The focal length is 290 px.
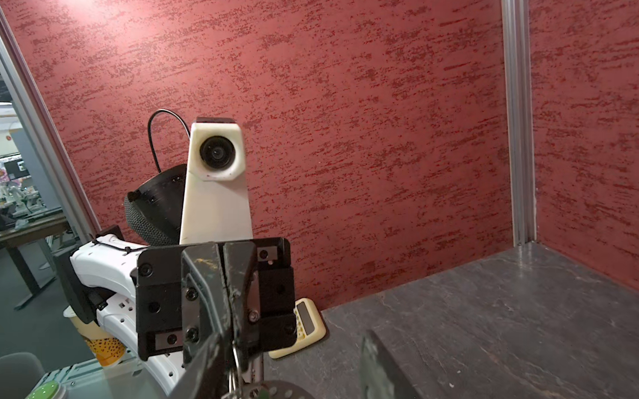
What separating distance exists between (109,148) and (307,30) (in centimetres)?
48.4

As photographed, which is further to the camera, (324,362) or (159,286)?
(324,362)

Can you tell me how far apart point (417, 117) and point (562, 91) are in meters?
0.274

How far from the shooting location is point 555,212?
29.36 inches

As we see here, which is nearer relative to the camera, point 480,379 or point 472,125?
point 480,379

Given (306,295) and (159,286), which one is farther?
(306,295)

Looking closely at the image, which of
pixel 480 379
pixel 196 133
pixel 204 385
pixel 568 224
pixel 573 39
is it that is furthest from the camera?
pixel 568 224

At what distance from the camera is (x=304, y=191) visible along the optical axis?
2.266 feet

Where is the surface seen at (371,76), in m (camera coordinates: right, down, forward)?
(0.112, -0.257, 0.648)

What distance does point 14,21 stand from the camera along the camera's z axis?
1.554ft

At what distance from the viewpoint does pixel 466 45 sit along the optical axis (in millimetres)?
674

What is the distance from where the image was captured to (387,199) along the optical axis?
74.2 cm

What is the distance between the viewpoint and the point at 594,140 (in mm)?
614

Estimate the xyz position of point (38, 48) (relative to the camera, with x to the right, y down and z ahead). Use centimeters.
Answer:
(-55.2, -27.8, 49.5)

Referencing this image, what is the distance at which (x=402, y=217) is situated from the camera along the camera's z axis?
0.766 meters

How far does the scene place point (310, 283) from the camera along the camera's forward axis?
76.2 cm

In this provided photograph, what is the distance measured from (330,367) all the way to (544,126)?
2.223ft

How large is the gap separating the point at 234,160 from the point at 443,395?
1.683 ft

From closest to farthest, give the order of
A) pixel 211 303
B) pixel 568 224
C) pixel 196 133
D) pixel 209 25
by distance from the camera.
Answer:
pixel 211 303 → pixel 196 133 → pixel 209 25 → pixel 568 224

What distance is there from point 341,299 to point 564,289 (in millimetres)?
463

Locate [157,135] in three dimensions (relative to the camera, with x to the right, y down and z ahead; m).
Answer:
(-0.352, -0.131, 0.586)

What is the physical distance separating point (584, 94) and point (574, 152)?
0.113m

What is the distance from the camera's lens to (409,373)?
54.4 cm
